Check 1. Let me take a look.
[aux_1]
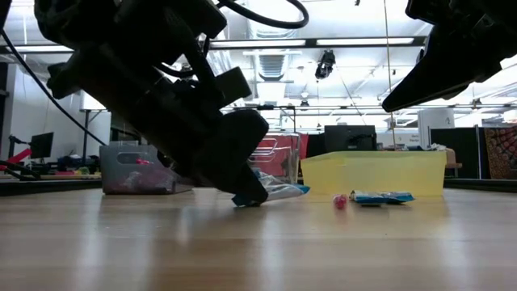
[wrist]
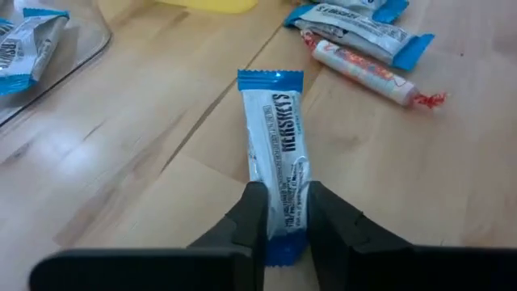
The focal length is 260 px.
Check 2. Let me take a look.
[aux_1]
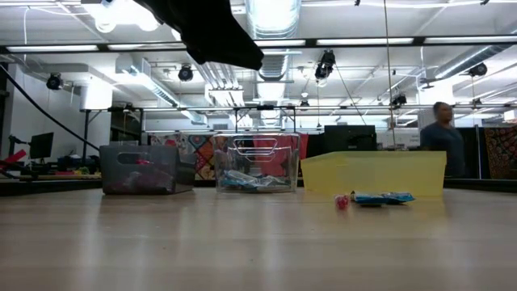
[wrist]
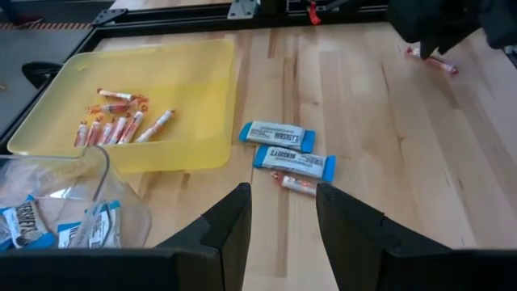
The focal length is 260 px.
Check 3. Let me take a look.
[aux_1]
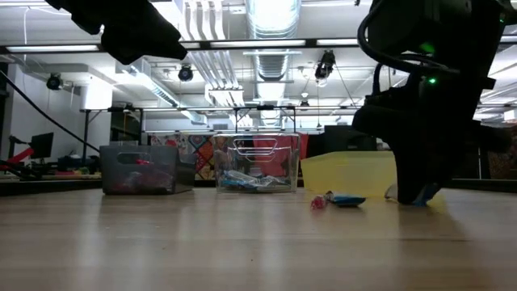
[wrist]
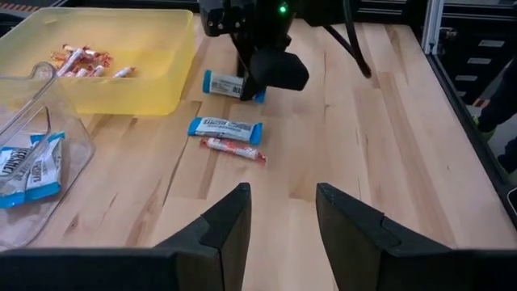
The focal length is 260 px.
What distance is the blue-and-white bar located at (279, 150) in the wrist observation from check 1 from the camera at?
I'd say 4.2 inches.
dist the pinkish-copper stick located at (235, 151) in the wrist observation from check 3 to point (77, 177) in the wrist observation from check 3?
They're about 7.2 inches apart.
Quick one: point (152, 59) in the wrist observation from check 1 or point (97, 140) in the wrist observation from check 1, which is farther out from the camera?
Point (152, 59) in the wrist observation from check 1 is the farther one.
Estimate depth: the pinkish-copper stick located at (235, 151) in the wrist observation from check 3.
12.4 inches.
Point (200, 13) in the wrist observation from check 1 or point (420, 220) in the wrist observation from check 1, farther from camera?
That's point (200, 13) in the wrist observation from check 1.
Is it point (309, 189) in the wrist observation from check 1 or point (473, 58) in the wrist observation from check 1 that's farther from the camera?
The farther one is point (473, 58) in the wrist observation from check 1.
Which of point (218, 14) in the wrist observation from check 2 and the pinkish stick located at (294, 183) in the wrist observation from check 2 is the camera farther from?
It would be point (218, 14) in the wrist observation from check 2.
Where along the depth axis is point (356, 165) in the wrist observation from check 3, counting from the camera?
It's about 12.2 inches away.
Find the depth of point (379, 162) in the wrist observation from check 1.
Estimated at 4.5 inches.
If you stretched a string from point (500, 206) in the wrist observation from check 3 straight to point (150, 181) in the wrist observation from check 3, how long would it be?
It's about 15.1 inches.
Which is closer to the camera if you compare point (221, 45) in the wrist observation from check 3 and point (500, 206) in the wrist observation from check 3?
Point (500, 206) in the wrist observation from check 3 is nearer the lens.
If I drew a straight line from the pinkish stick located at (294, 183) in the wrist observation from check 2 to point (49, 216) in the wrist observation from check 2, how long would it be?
It comes to 11.6 inches.
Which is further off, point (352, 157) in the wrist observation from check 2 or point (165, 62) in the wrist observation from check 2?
Point (165, 62) in the wrist observation from check 2.
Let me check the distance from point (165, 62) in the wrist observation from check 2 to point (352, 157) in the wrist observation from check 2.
Looks like 12.2 inches.
